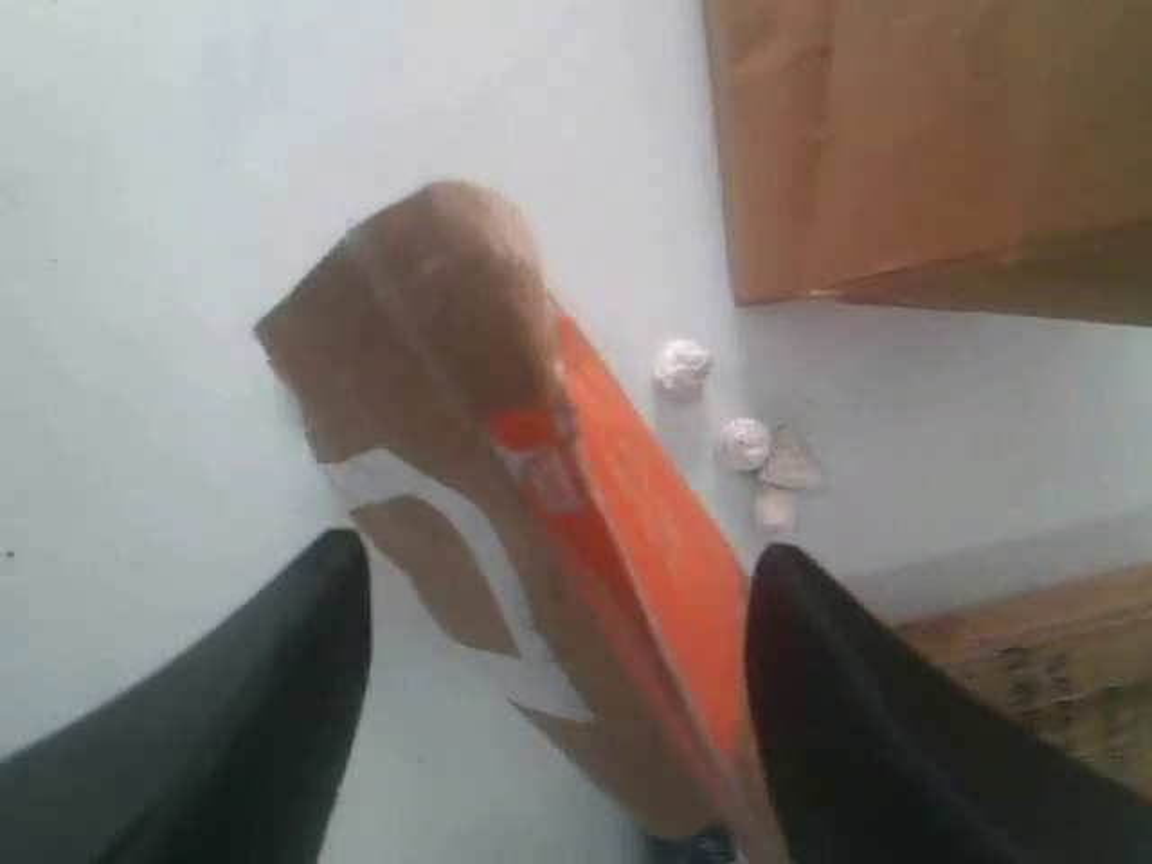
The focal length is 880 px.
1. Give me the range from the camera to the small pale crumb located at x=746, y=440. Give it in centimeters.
29.1 cm
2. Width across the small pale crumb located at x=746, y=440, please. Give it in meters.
0.017 m
